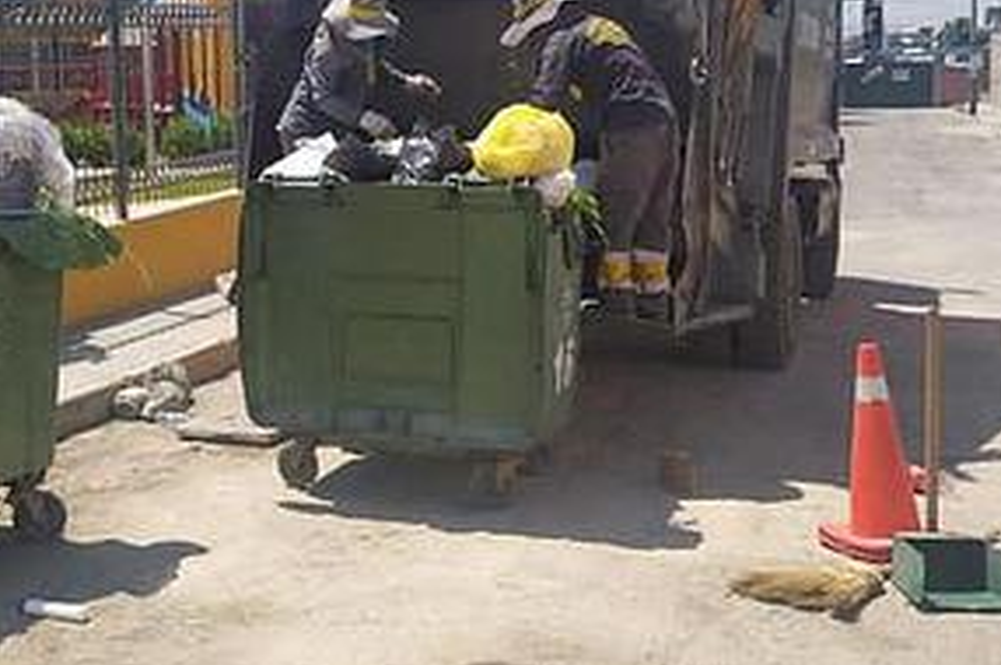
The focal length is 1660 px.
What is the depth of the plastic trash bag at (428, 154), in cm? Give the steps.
Edge pixels: (393, 172), (470, 153)
True span ≈ 30.8 cm
Apparent span = √((470 − 393)² + (172 − 153)²) = 79 px
Depth = focal length × true span / apparent span = 1660 × 30.8 / 79 = 647.2 cm
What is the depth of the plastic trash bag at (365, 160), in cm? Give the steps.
Edge pixels: (322, 163), (398, 163)
True span ≈ 29.7 cm
Apparent span = 398 − 322 = 76 px
Depth = focal length × true span / apparent span = 1660 × 29.7 / 76 = 648.7 cm
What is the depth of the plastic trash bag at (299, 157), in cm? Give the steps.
Edge pixels: (258, 178), (337, 142)
True span ≈ 34.8 cm
Apparent span = √((337 − 258)² + (178 − 142)²) = 87 px
Depth = focal length × true span / apparent span = 1660 × 34.8 / 87 = 664.0 cm
